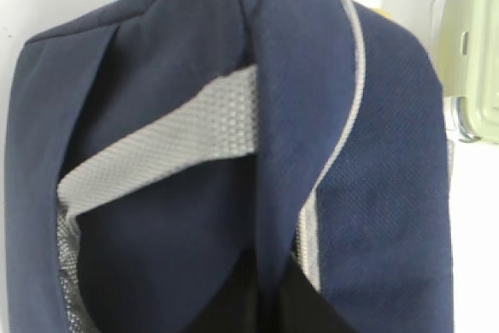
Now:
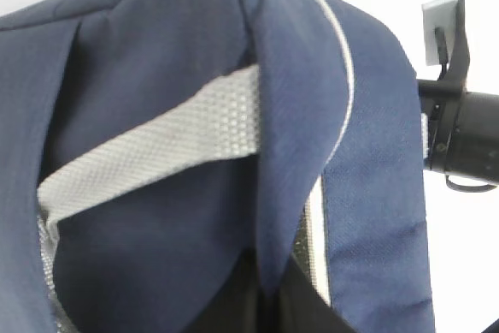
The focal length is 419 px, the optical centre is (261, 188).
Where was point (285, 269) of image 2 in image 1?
on the gripper
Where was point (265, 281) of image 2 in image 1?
on the gripper
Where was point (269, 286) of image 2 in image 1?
on the gripper
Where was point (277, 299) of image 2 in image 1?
on the gripper
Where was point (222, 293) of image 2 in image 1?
on the gripper
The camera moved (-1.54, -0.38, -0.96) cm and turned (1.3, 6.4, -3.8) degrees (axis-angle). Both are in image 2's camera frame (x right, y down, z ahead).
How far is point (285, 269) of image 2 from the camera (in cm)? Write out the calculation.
Match in image 1: it moves with the camera, so can't triangulate
Depth by eye ≈ 10.4 cm
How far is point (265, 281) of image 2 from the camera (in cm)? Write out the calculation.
Match in image 1: it moves with the camera, so can't triangulate
Depth by eye ≈ 10.4 cm
